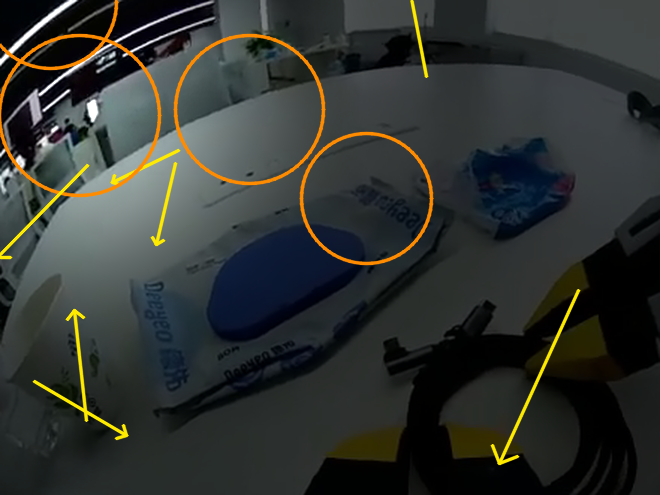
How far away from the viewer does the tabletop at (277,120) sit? 0.546 m from the camera.
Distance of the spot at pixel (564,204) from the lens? Around 0.231 m.
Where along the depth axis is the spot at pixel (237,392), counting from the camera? 0.154 m from the camera.
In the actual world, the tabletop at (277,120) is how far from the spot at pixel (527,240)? Around 0.480 m, point to point.
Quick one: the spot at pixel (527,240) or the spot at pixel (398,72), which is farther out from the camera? That's the spot at pixel (398,72).
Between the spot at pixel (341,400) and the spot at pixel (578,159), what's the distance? ~0.400 m
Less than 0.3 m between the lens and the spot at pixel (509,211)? yep
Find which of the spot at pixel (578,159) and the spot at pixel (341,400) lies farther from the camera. The spot at pixel (578,159) is the more distant one.
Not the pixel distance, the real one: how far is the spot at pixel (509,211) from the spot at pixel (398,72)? 0.798 m or so.
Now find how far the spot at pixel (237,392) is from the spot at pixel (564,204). Around 0.300 m, point to point.
